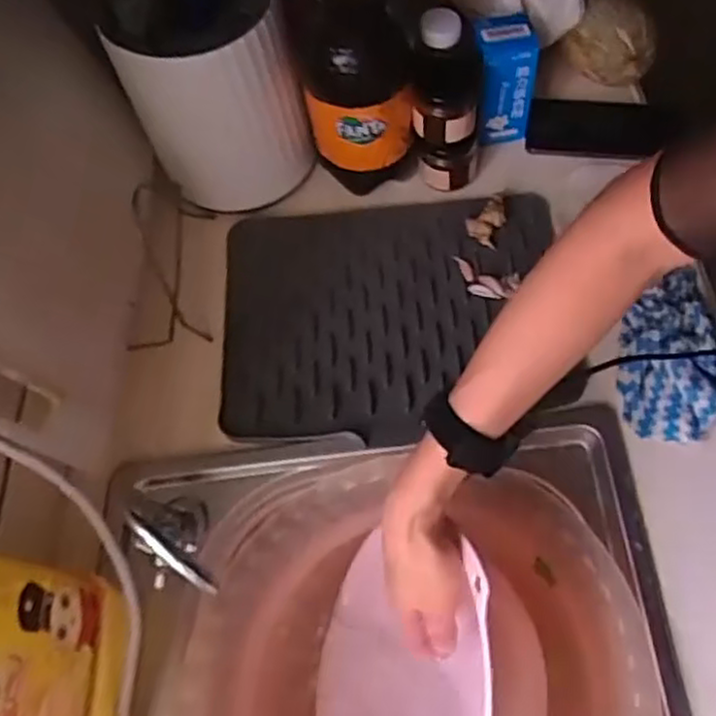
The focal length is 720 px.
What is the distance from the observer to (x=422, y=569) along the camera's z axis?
47.3cm

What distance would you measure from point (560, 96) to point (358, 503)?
491mm

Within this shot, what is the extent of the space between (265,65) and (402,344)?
0.893ft

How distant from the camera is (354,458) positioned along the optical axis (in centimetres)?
62.1

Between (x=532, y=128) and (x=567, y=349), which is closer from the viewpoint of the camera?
(x=567, y=349)

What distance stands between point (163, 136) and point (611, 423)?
0.482 meters

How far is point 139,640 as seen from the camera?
21.96 inches

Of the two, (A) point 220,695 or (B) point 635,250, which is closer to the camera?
(B) point 635,250

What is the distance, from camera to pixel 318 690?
61.2 centimetres

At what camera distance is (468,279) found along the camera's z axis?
0.684 meters

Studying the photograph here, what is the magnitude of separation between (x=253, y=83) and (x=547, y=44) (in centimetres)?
33.2

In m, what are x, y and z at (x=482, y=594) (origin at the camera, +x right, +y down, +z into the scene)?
(0.079, 0.142, 0.462)

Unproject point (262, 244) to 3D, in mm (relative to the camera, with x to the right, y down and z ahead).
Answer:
(-92, -115, 727)

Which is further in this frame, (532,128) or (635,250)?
(532,128)

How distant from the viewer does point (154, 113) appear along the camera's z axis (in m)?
0.660

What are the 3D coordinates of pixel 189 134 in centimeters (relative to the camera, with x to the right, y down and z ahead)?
(-15.4, -20.9, 67.4)

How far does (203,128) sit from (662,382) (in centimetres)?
47.1

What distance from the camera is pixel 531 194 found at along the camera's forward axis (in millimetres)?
713

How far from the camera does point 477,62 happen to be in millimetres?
651

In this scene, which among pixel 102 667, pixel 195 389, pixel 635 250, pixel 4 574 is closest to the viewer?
pixel 635 250

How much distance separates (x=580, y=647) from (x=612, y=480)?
13.6cm

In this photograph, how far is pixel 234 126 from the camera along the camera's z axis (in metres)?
0.660

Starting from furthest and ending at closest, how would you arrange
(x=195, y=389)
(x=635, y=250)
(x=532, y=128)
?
(x=532, y=128), (x=195, y=389), (x=635, y=250)
